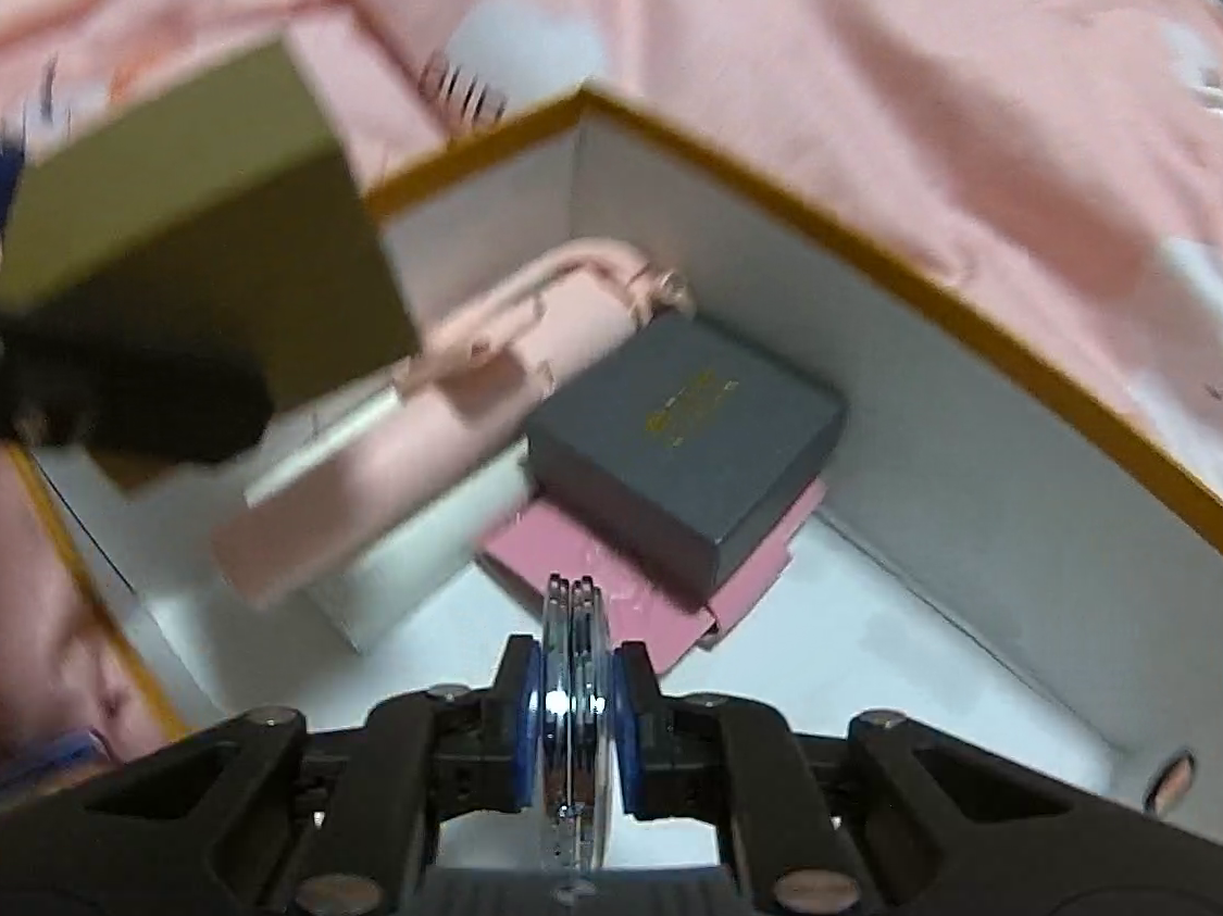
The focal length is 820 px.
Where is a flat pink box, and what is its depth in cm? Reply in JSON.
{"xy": [647, 594], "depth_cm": 25.2}
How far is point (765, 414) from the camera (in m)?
0.248
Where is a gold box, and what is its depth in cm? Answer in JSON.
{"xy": [192, 225], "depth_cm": 10.0}
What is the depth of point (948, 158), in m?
0.298
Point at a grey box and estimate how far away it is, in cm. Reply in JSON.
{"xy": [690, 442], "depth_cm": 24.2}
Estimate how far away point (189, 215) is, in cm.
9.8
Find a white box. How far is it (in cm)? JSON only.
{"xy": [399, 584], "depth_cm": 25.6}
